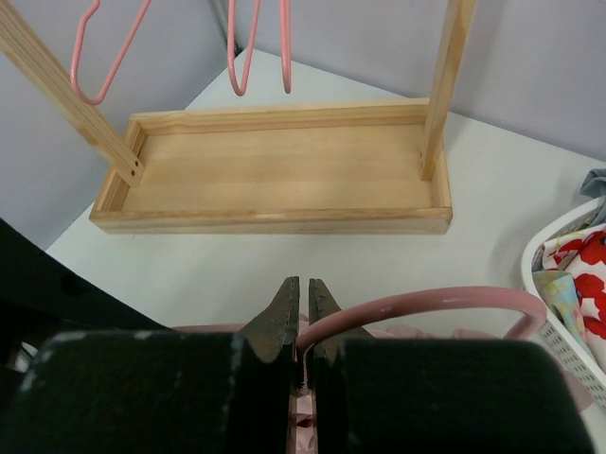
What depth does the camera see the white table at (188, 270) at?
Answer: Depth: 575 millimeters.
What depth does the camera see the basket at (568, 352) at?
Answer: Depth: 399 millimeters.
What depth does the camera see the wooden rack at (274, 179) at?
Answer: Depth: 634 millimeters.
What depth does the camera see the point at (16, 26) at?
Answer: Depth: 437 millimeters.
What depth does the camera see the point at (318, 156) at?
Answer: Depth: 643 millimeters.
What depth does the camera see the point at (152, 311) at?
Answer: Depth: 549 millimeters.
